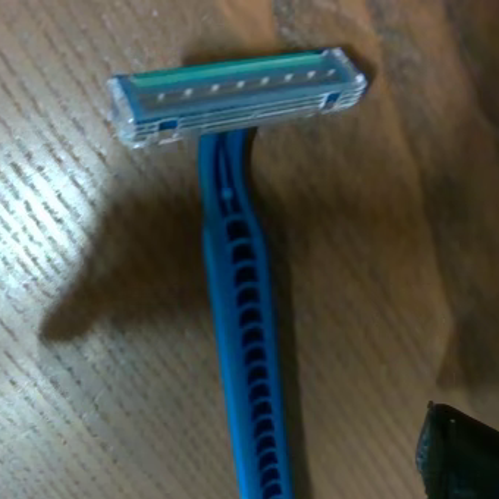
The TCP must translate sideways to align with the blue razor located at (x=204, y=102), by 0.4 centimeters right.
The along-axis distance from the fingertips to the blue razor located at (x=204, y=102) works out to 0.8 centimeters.
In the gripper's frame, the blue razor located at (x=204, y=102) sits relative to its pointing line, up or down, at 6.2 centimeters up.
